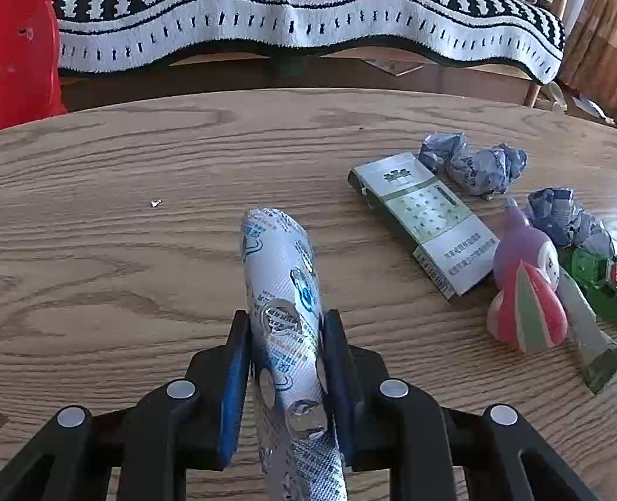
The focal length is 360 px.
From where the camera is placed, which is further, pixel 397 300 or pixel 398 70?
pixel 398 70

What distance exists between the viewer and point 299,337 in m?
0.098

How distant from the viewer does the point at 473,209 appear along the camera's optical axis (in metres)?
0.244

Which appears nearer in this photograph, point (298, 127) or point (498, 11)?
point (298, 127)

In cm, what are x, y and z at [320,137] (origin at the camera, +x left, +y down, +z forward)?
(-1.0, -8.8, 27.6)

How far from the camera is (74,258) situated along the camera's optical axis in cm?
18.7

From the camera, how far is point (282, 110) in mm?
296

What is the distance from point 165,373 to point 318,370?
96 mm

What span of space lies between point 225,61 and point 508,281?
77.5 centimetres

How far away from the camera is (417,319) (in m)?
0.187

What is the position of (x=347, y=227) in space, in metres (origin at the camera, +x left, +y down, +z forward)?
(-0.024, -0.014, 0.221)

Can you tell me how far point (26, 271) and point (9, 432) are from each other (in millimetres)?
102

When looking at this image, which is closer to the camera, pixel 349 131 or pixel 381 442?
pixel 381 442

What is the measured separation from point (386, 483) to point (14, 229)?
273 mm

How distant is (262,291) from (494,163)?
20.3cm

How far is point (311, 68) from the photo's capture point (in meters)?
0.808

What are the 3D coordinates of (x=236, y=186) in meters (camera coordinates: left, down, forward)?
(0.047, -0.042, 0.235)

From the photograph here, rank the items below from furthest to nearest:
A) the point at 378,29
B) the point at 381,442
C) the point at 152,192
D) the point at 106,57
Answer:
1. the point at 378,29
2. the point at 106,57
3. the point at 152,192
4. the point at 381,442

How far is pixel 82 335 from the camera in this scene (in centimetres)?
16.0

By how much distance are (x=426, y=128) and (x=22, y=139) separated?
1.248 feet

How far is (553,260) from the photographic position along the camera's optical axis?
162 millimetres

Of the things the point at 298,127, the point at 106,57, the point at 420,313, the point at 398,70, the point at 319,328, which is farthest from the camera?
the point at 398,70

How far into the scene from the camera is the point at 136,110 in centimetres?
28.5
